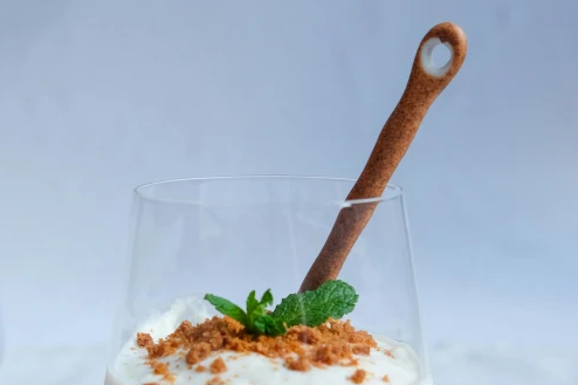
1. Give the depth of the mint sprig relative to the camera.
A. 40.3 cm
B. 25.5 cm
A. 40.3 cm
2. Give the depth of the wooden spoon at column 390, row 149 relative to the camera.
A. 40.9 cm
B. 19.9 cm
A. 40.9 cm
